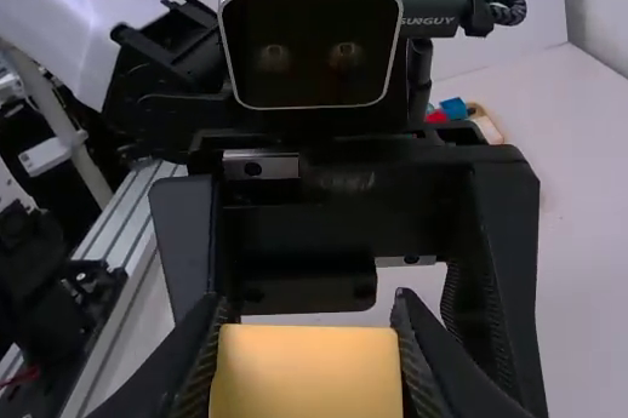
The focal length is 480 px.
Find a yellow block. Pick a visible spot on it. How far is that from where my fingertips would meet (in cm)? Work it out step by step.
Where the fingertips would meet: at (305, 317), depth ≈ 9.5 cm
Yellow block: at (289, 377), depth ≈ 8.0 cm
Forward = object depth - fingertip depth = 8.0 - 9.5 = -1.5 cm
Right of the fingertips ≈ -0.3 cm
Down from the fingertips ≈ 0.5 cm
Straight-line distance = sqrt(forward^2 + right^2 + down^2) = sqrt((-1.5)^2 + (-0.3)^2 + 0.5^2) = 1.6 cm
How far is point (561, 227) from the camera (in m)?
0.466
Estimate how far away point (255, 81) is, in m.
0.127
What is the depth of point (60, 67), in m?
0.245
